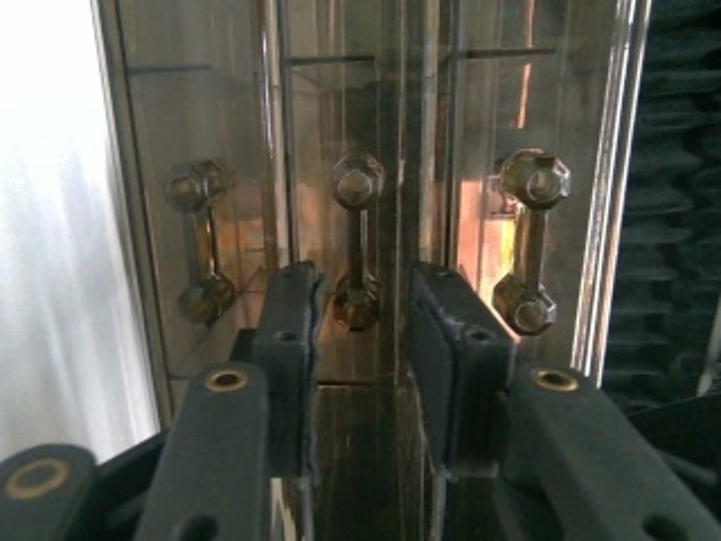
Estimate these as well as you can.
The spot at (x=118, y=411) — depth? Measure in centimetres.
10.4 centimetres
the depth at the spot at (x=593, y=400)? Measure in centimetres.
6.6 centimetres
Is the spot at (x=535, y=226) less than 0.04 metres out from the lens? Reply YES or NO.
NO
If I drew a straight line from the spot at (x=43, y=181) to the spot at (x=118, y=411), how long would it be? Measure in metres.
0.053 metres
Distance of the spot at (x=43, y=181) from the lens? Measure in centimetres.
7.9 centimetres
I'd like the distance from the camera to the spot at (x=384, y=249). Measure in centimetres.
9.0 centimetres
